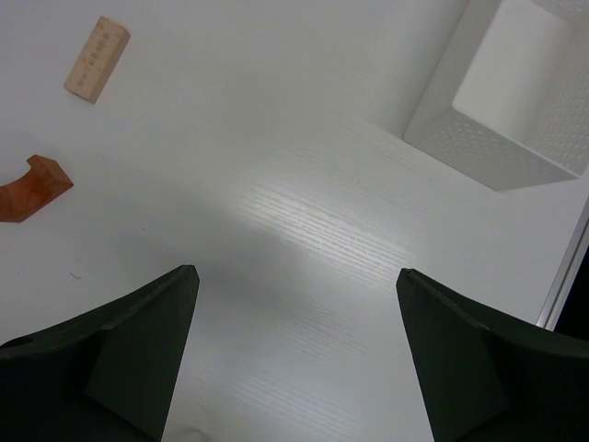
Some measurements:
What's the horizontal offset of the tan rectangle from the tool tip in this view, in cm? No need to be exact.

left 17

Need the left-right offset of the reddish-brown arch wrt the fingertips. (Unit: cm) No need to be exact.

left 22

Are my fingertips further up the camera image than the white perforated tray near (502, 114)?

no

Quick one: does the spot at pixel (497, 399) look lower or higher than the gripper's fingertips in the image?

lower

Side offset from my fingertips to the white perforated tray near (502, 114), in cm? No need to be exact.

right 22

